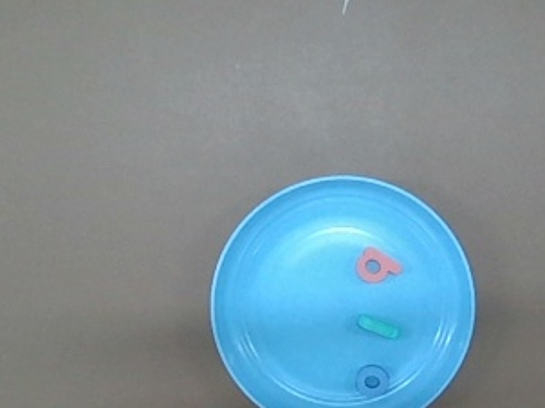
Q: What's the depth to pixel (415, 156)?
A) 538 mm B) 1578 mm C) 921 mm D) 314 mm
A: A
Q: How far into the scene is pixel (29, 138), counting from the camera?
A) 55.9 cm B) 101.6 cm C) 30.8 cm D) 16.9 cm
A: A
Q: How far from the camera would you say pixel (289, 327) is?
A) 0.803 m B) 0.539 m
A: B
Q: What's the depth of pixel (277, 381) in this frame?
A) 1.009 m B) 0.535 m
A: B
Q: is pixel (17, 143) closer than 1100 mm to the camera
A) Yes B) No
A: A
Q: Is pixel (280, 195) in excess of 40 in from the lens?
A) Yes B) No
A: B
